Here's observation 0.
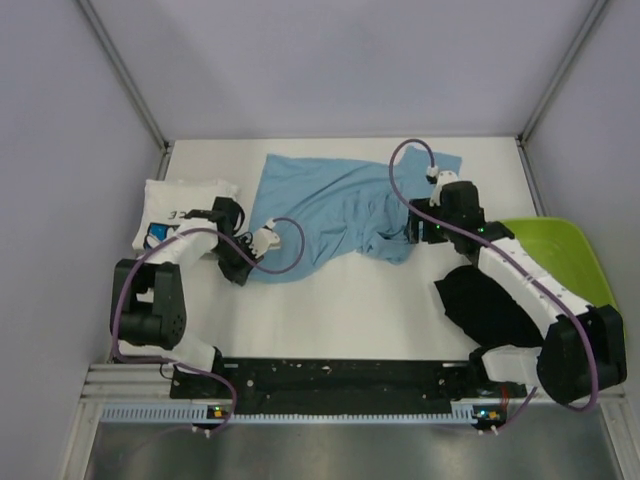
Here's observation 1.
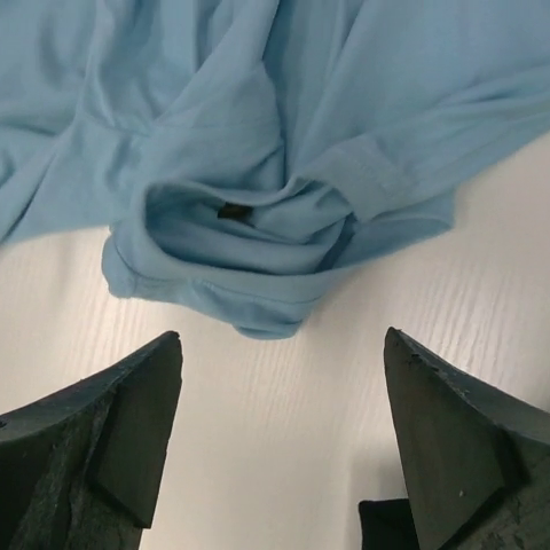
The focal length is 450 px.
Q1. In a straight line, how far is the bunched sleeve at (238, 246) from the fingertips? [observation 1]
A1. Around 11.8 cm.

